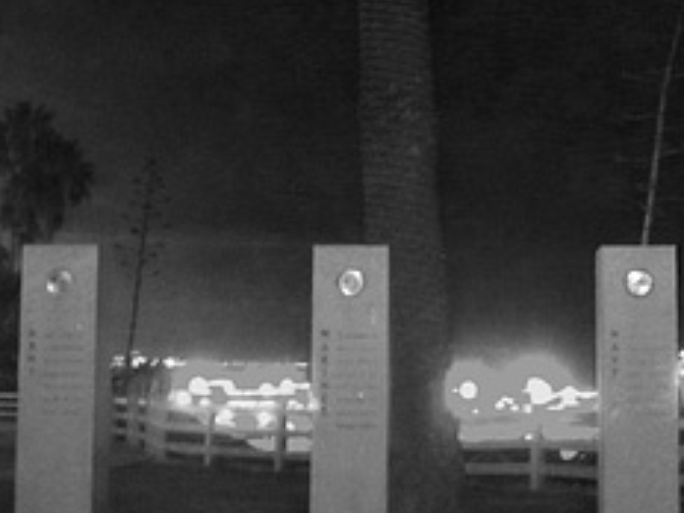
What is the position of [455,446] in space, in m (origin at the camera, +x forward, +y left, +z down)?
(18.66, -1.17, 1.96)

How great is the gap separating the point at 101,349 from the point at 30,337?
0.46 m

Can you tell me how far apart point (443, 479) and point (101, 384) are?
271 inches

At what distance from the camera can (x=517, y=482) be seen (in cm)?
3071

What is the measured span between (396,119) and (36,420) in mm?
7112

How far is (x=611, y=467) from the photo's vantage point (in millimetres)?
11481

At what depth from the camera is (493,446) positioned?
2938 centimetres

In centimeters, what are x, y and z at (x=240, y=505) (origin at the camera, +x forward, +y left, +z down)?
(2433, 132, 330)

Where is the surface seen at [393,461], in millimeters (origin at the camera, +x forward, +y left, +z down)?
(18310, -528, 2064)

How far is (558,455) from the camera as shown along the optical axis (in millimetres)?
33940

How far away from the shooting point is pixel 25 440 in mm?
12261

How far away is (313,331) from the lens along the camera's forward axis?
1158 centimetres

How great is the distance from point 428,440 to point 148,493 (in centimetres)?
962

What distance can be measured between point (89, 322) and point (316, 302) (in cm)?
152

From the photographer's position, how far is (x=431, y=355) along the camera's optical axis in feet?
60.9

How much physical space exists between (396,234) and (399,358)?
1.28m

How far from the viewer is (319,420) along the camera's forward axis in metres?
11.8

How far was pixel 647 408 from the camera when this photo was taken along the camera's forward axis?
11.5 metres
